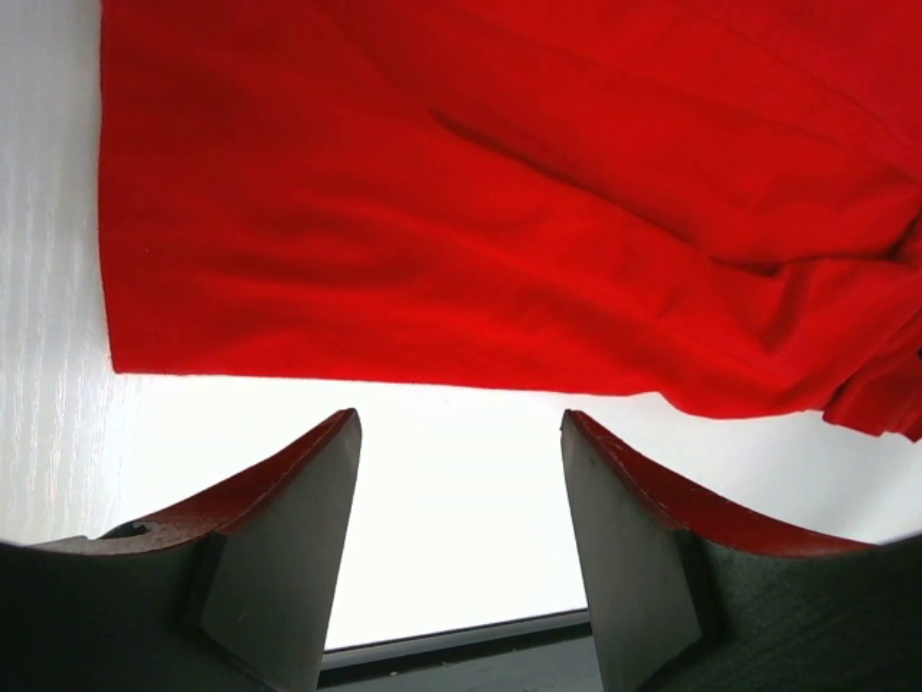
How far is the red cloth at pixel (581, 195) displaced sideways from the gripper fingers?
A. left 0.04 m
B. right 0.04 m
B.
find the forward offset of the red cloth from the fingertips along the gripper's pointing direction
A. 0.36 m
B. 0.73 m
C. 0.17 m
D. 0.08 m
D.
